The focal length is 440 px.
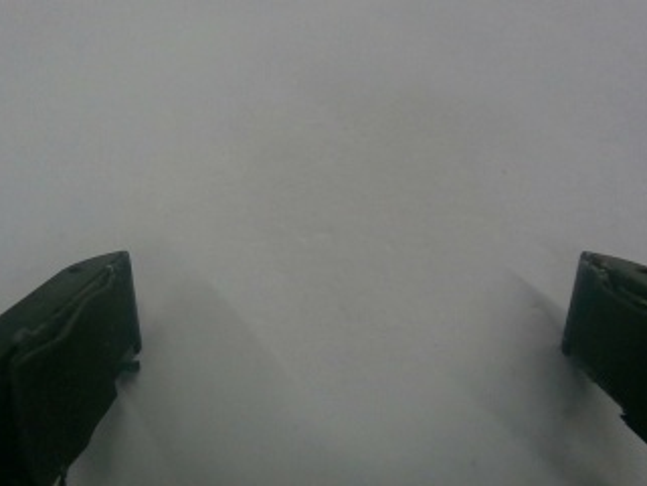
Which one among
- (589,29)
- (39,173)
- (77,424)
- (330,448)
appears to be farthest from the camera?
(589,29)

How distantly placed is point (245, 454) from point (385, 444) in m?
0.03

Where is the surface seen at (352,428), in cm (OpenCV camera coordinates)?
(0.7, 4.2, 9.9)

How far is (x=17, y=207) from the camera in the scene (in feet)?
0.38

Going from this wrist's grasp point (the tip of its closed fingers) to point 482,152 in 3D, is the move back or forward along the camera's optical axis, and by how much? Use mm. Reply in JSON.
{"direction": "forward", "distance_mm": 19}

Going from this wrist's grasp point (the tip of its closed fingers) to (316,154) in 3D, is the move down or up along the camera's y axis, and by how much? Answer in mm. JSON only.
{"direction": "up", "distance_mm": 32}

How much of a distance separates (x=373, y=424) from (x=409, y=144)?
7.8 centimetres

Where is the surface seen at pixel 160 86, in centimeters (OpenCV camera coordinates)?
(-5.1, -4.9, 13.6)

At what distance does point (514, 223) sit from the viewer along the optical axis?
0.403ft

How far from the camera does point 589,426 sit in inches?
3.72

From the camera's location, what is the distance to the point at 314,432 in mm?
98

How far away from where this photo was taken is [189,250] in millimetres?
114

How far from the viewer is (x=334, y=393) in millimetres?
102

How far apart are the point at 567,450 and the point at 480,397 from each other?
21 mm

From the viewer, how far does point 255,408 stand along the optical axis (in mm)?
100

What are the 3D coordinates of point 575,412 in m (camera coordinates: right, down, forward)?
(0.058, 0.039, 0.102)

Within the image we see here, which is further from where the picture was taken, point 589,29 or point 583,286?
point 589,29

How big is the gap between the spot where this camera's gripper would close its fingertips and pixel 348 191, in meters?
0.02

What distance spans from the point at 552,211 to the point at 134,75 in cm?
13.3

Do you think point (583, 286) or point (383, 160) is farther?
point (383, 160)

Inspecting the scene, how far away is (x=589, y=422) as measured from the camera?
96mm

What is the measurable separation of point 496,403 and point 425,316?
0.99 inches

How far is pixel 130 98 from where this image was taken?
5.27 inches

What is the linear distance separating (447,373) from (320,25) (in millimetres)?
119

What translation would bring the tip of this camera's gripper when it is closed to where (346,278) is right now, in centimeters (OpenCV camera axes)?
(0.0, 0.3, 0.1)

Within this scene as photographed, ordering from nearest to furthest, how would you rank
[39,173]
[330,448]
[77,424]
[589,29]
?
[77,424] < [330,448] < [39,173] < [589,29]

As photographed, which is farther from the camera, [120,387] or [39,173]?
[39,173]
